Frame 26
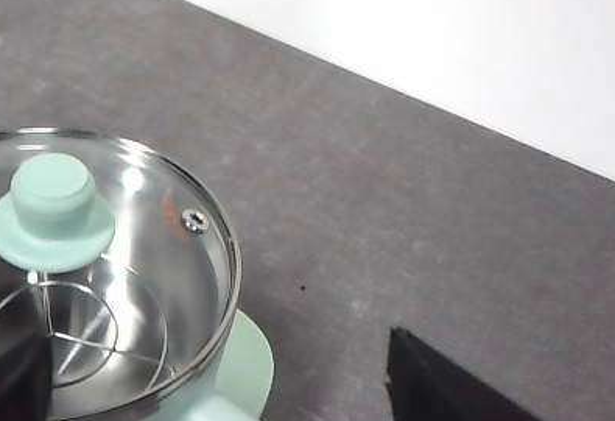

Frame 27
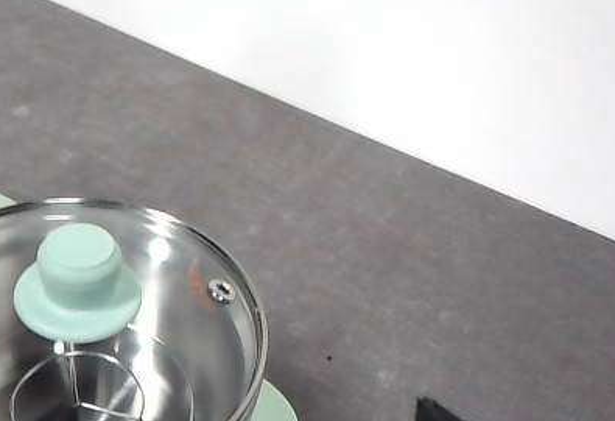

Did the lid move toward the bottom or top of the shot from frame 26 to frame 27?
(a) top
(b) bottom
b
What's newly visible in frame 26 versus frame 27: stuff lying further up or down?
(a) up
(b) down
b
